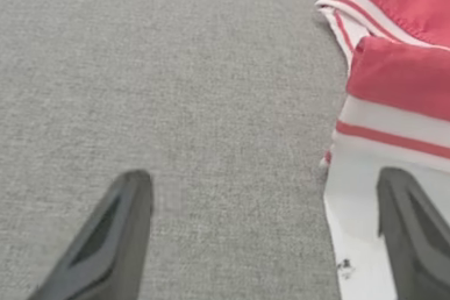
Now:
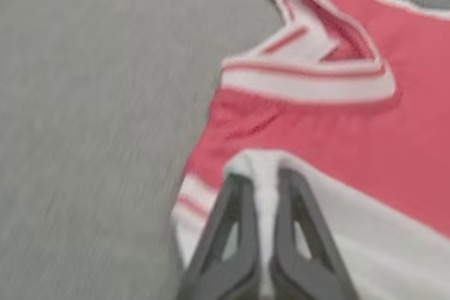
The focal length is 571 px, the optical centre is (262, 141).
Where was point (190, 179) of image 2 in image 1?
hidden
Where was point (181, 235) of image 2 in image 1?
out of view
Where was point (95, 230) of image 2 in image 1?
out of view
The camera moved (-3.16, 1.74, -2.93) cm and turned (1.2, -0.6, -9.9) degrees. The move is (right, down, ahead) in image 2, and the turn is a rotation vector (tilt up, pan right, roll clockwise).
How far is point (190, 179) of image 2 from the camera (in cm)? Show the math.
Match in image 1: hidden, so can't triangulate
Depth ~ 19.1 cm
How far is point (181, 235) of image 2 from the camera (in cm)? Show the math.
Match in image 1: out of view, so can't triangulate
Depth ~ 17.3 cm
